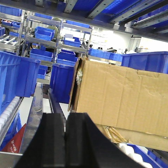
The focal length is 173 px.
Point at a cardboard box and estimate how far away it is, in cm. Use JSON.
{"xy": [127, 101], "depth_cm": 43.3}
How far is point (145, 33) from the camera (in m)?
1.110
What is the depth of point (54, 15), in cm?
100.3
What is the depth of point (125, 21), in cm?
105.3
